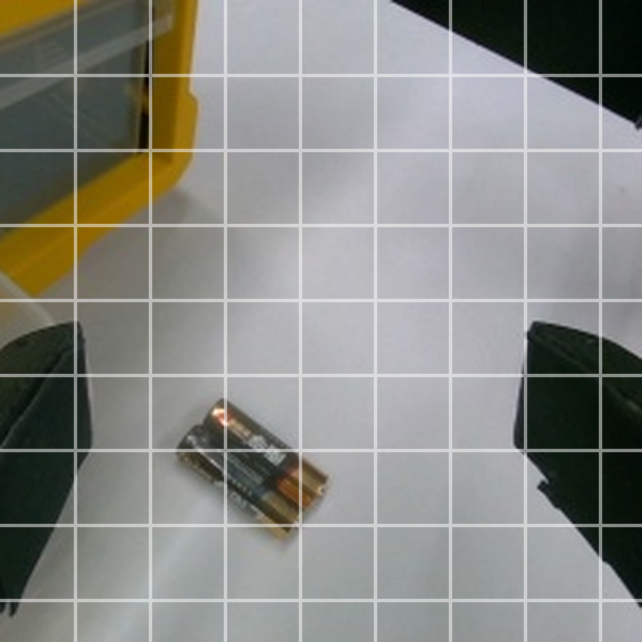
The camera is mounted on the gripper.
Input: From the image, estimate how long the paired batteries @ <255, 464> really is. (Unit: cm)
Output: about 4.9 cm
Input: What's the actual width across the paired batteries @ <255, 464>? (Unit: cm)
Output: about 2.8 cm
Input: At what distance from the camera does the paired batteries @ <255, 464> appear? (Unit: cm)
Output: about 20.6 cm
